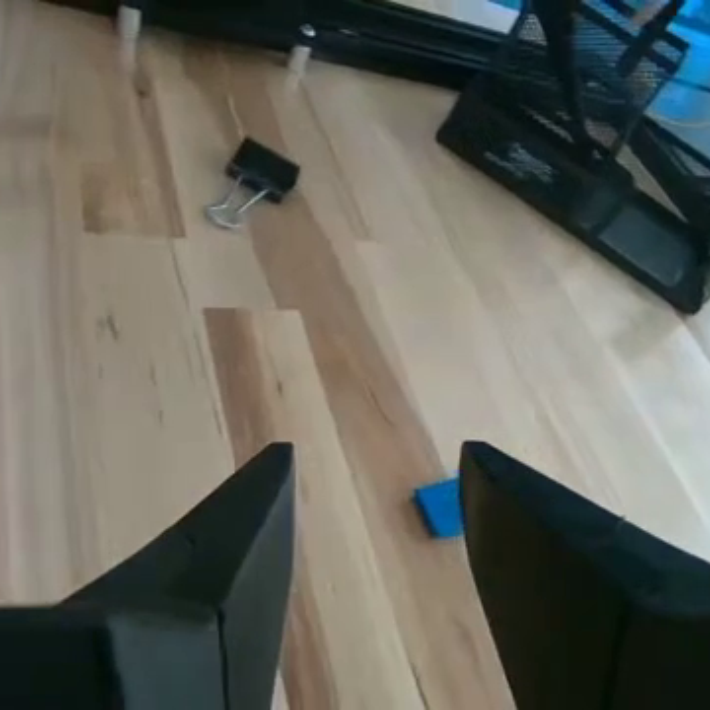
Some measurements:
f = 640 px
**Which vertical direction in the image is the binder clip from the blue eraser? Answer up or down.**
up

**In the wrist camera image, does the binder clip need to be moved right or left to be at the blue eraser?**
right

